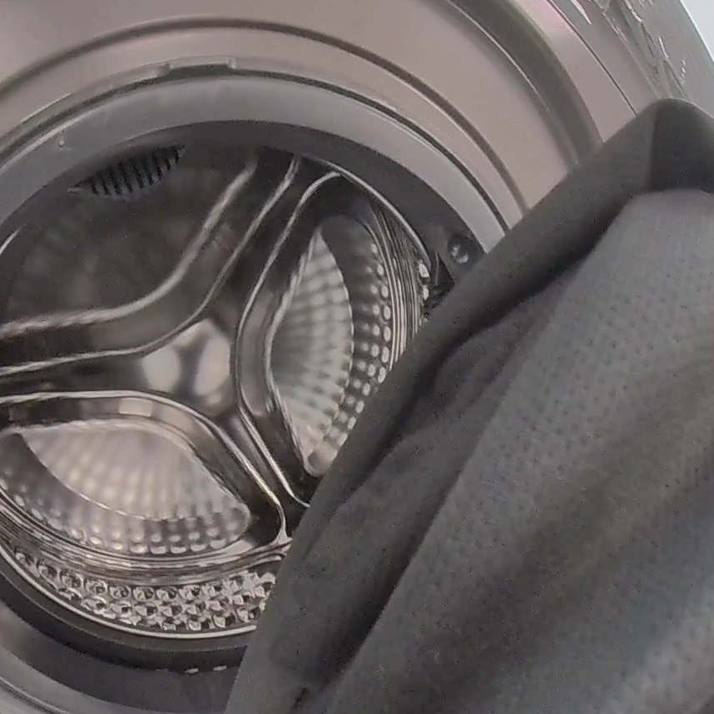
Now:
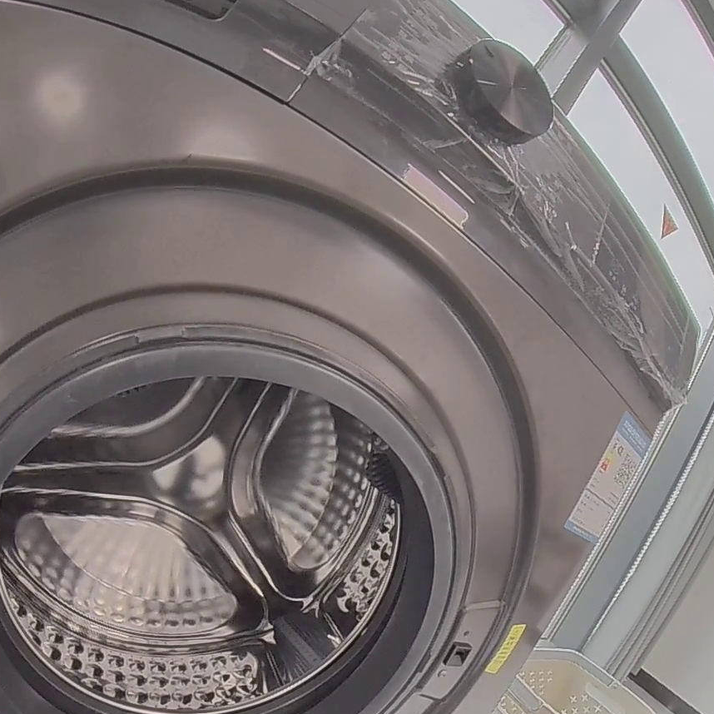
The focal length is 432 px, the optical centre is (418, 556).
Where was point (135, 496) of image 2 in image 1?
[127, 390]
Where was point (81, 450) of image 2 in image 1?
[63, 341]
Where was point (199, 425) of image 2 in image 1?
[198, 300]
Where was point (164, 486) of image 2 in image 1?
[165, 388]
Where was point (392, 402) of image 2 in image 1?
[483, 192]
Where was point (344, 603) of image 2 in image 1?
hidden
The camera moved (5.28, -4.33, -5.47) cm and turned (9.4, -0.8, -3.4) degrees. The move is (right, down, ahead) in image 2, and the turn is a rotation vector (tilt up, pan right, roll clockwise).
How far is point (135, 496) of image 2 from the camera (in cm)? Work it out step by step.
In image 1: (127, 390)
Lens distortion: too large to triangulate
Depth ≈ 42.7 cm
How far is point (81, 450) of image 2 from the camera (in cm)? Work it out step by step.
In image 1: (63, 341)
Lens distortion: too large to triangulate
Depth ≈ 37.7 cm
